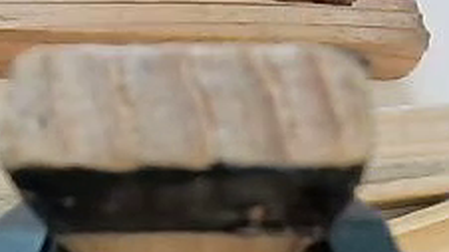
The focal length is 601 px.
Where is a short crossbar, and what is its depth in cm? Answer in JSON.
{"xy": [183, 118], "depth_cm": 5.8}
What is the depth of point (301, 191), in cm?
6.0
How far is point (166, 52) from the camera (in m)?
0.06
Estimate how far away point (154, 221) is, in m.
0.06
